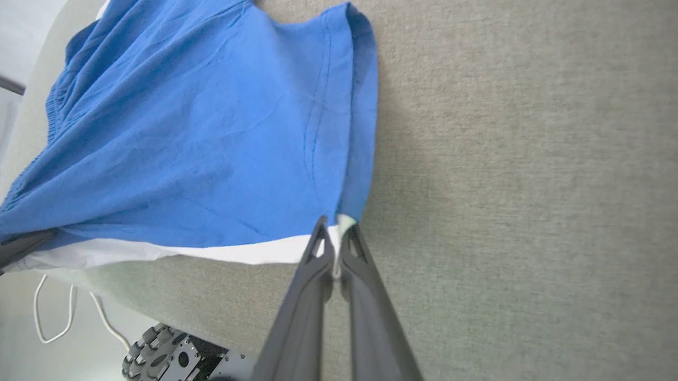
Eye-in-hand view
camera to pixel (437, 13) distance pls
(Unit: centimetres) 15.3cm
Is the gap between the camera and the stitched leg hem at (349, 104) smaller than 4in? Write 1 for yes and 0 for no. 0
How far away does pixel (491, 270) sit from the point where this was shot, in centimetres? 12.8cm
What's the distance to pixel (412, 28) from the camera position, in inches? 6.2in
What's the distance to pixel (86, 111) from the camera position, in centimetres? 22.4cm
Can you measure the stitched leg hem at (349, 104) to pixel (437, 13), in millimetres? 78mm
